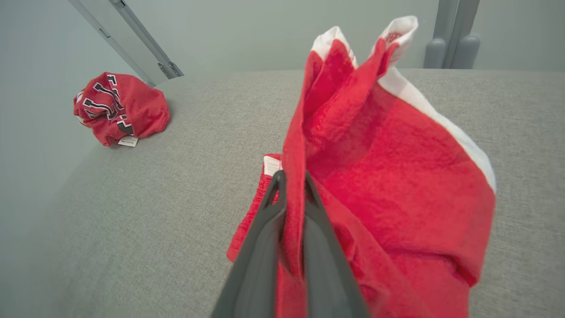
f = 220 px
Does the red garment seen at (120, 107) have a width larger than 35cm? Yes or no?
No
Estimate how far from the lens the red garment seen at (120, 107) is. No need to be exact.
Roughly 36cm
